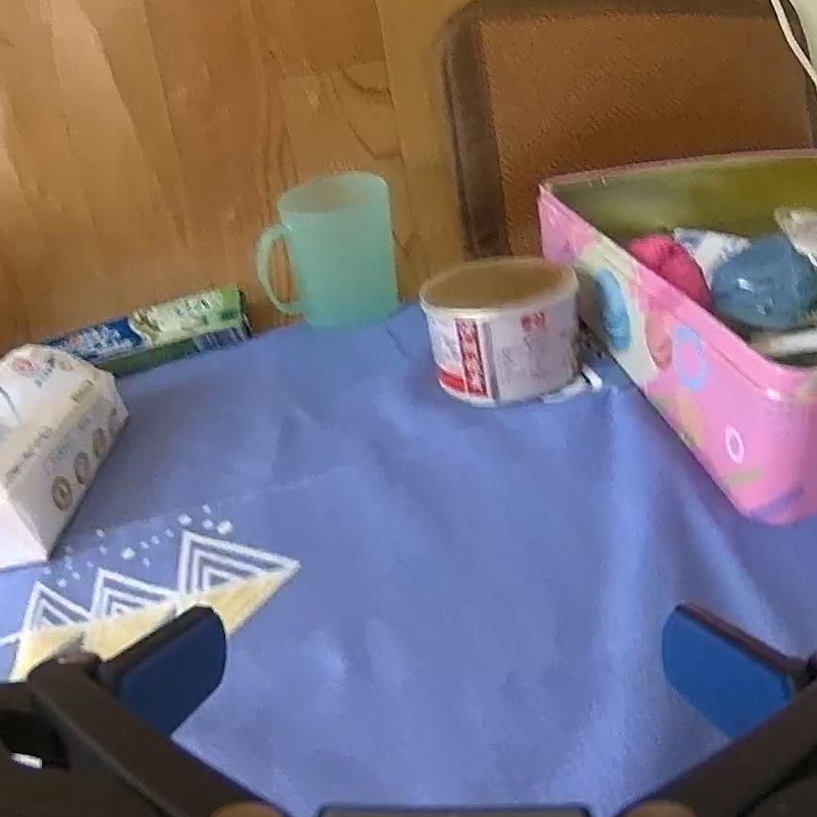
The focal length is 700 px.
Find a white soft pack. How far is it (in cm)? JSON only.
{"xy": [15, 453], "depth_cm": 31.4}
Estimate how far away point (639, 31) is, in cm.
49.0
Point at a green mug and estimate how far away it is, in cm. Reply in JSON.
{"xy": [336, 249], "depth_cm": 46.6}
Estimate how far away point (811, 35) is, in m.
0.538
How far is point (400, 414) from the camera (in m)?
0.372
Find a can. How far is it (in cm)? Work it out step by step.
Location: (500, 342)
Edges: (430, 341), (578, 319)
Span in pixels = √((578 − 430)² + (341 − 319)²) = 150 px
Physical span ≈ 7.9 cm
Depth = focal length × physical span / span in pixels = 700 × 7.9 / 150 = 36.9 cm
